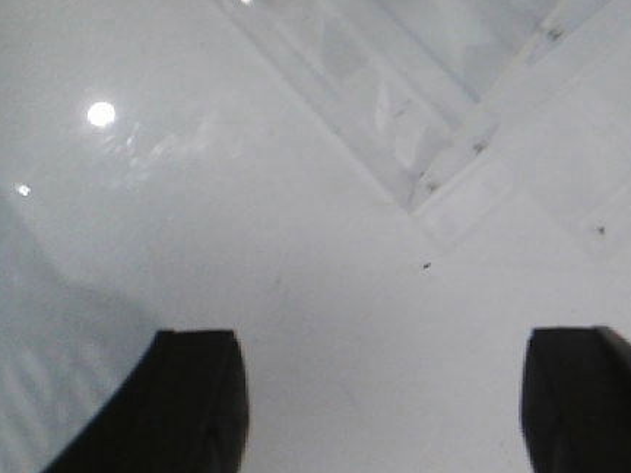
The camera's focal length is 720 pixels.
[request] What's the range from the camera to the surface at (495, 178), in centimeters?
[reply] Depth: 35.6 cm.
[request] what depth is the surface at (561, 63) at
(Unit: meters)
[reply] It's roughly 0.377 m from the lens.
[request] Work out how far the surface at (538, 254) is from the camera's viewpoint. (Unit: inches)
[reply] It's roughly 13.5 in from the lens.
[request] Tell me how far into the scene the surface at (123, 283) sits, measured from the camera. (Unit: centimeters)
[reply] Estimated at 34.3 cm.
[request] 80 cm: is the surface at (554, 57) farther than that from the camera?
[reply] no
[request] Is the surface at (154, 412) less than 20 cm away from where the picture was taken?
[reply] yes
